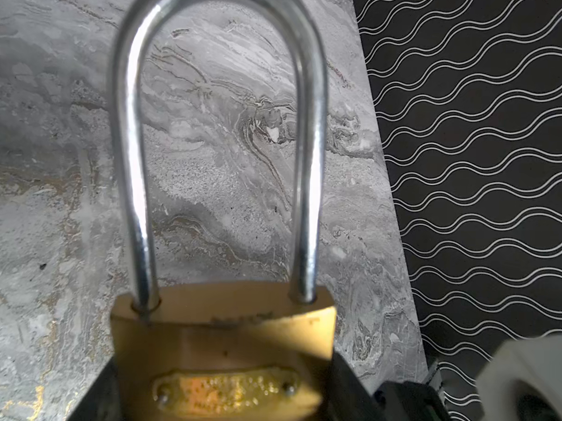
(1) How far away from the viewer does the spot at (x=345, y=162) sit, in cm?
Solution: 49.1
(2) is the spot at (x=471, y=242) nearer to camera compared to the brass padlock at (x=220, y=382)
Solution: no
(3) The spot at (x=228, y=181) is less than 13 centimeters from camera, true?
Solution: no
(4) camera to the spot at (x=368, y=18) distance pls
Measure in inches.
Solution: 25.4
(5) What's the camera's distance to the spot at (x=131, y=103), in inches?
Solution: 2.5
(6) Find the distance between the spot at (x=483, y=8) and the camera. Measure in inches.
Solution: 21.0
